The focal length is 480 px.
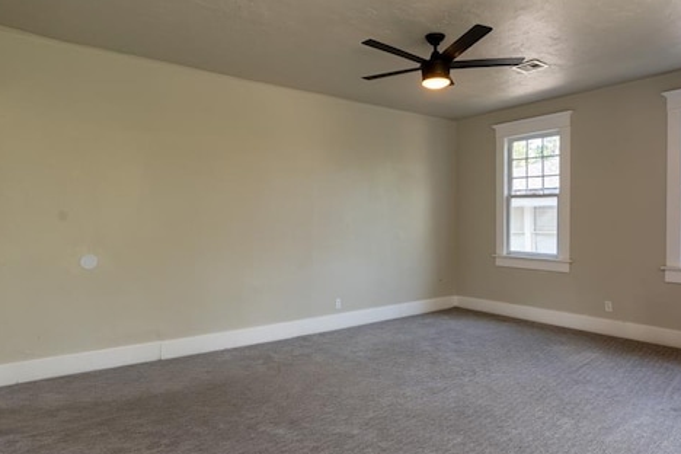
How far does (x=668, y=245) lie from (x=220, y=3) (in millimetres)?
4550

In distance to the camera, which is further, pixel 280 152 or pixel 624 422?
pixel 280 152

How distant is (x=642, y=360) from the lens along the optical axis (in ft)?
13.4

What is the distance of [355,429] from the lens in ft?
9.41

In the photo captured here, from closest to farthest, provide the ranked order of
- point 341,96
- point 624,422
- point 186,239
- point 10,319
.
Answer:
point 624,422 < point 10,319 < point 186,239 < point 341,96

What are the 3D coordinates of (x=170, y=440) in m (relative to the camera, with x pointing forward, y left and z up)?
(2.81, 0.97, -1.22)

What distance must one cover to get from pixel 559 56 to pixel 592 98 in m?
1.36

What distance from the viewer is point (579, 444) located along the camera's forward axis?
259 cm

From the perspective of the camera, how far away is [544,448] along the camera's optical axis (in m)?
2.56

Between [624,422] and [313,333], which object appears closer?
[624,422]

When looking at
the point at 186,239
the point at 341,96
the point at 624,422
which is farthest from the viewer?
the point at 341,96

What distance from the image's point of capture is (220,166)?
475 centimetres

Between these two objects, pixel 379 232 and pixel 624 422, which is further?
pixel 379 232

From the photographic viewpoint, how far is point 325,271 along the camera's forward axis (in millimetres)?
5485

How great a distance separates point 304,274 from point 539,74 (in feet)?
10.4

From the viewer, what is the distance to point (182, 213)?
14.9ft

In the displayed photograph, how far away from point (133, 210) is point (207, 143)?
0.92m

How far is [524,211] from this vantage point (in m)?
5.94

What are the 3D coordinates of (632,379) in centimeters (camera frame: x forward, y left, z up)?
(362, -229, -119)

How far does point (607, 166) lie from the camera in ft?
16.4

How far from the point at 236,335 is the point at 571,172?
408 cm

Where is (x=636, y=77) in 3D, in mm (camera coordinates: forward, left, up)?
(4656, -2997, 1509)

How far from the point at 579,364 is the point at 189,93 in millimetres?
4265
